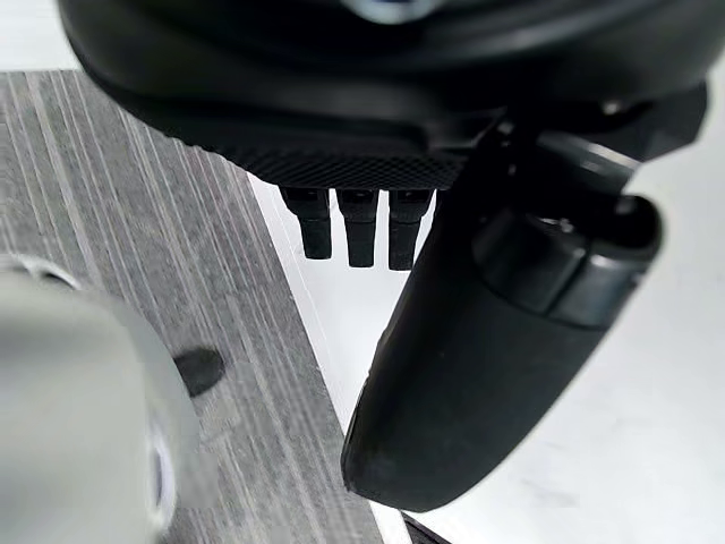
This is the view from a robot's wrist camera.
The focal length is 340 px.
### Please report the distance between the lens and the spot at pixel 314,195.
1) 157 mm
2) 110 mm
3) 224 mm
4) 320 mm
2)

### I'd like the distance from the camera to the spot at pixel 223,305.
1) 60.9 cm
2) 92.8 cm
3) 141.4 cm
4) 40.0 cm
1)

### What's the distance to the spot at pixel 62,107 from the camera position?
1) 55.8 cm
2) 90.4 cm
1)

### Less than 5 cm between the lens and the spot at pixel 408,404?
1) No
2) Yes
1)

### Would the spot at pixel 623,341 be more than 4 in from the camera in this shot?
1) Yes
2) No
1)

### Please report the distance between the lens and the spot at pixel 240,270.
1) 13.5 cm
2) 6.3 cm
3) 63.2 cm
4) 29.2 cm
3)

